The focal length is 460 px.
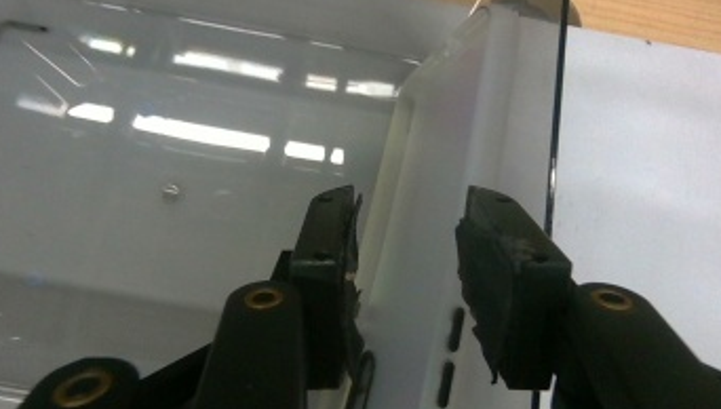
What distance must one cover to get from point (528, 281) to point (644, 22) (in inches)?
9.50

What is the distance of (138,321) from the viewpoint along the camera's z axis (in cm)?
17.9

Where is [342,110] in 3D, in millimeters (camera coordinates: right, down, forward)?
(-8, -41, 202)

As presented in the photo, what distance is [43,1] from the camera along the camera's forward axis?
204 millimetres

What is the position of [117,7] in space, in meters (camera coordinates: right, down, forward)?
(-0.110, -0.089, 0.205)

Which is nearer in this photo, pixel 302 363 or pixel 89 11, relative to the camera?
pixel 302 363

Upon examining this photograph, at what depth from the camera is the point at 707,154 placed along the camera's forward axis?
0.208 meters

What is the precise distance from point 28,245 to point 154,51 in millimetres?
96

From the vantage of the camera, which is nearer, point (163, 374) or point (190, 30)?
point (163, 374)

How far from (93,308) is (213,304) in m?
0.046

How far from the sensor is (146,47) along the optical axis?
20.2 cm

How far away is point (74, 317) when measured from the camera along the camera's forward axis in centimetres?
17.8

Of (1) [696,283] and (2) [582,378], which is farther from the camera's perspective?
(1) [696,283]

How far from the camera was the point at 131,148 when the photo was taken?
0.633ft

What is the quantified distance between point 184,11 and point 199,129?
58 mm

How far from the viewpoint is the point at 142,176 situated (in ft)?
0.626

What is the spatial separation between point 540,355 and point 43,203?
0.641ft

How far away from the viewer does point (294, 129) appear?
199 millimetres

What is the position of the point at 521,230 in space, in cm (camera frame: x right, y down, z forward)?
(2.9, 0.5, 8.2)

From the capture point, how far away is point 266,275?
18.6 cm

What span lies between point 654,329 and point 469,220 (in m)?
0.040
